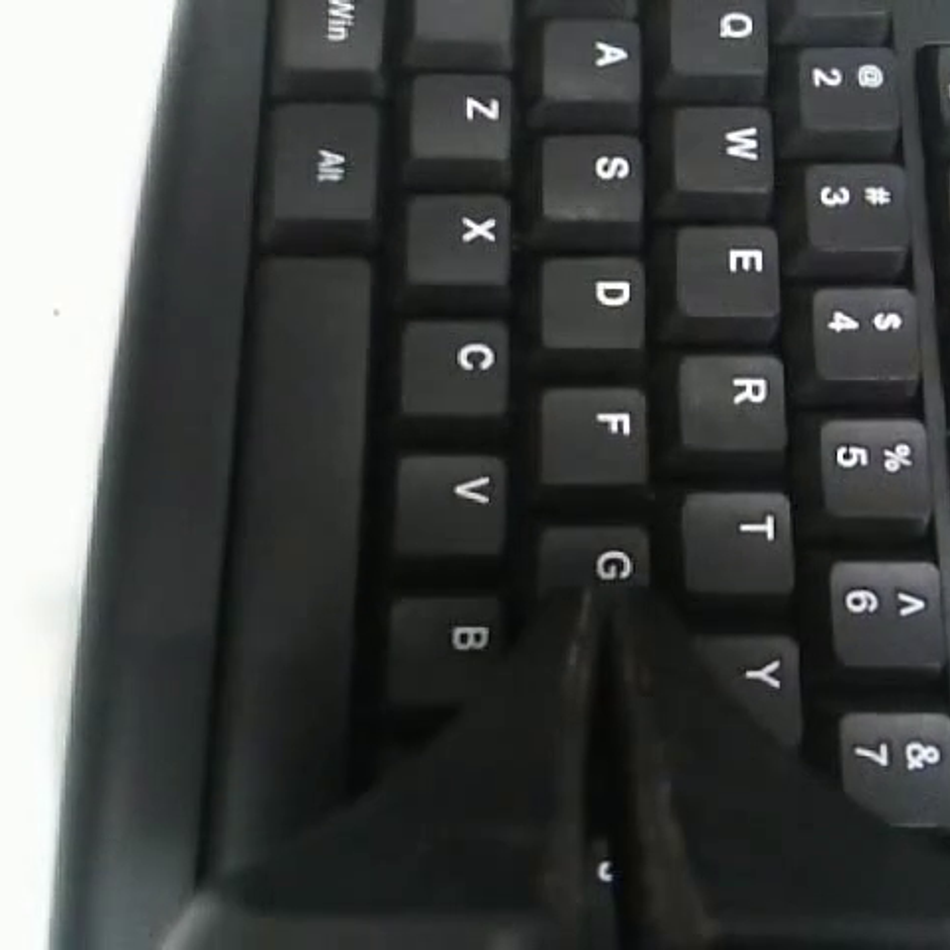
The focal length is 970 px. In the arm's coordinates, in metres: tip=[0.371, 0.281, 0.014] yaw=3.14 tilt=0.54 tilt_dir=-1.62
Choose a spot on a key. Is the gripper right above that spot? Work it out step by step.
Key: pixel (325, 147)
Spot straight below the gripper: (601, 706)
Error right in the picture ~ -0.040 m
Error up in the picture ~ 0.077 m
Picture right, in the arm's axes = (cos(yaw), sin(yaw)) = (cos(3.14), sin(3.14)) = (-1.000, 0.002)
Picture up, in the arm's axes = (-sin(yaw), cos(yaw)) = (-0.002, -1.000)
Move = error right * picture right + error up * picture up = -0.040 * (-1.000, 0.002) + 0.077 * (-0.002, -1.000) = (0.040, -0.077) m
New position = tip + move = (0.371, 0.281) + (0.040, -0.077) = (0.411, 0.204) m
Length of the move = sqrt(0.040**2 + (-0.077)**2) = 0.087 m
Lined up (within 0.02 m)? 0.087 >= 0.02, so no
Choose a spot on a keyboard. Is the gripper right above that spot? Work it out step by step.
Keyboard: pixel (713, 305)
Spot straight below the gripper: (601, 706)
Error right in the picture ~ 0.015 m
Error up in the picture ~ 0.054 m
Picture right, in the arm's axes = (cos(yaw), sin(yaw)) = (cos(3.14), sin(3.14)) = (-1.000, 0.002)
Picture up, in the arm's axes = (-sin(yaw), cos(yaw)) = (-0.002, -1.000)
Move = error right * picture right + error up * picture up = 0.015 * (-1.000, 0.002) + 0.054 * (-0.002, -1.000) = (-0.015, -0.054) m
New position = tip + move = (0.371, 0.281) + (-0.015, -0.054) = (0.356, 0.227) m
Length of the move = sqrt((-0.015)**2 + (-0.054)**2) = 0.056 m
Lined up (within 0.02 m)? 0.056 >= 0.02, so no
